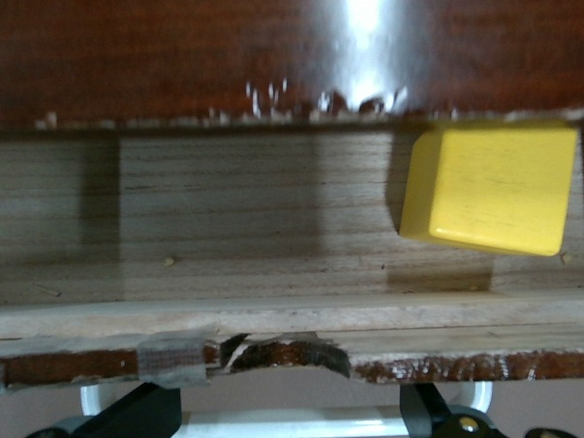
finger alignment to the yellow block seen at <489, 188>: right by 8cm, up by 8cm
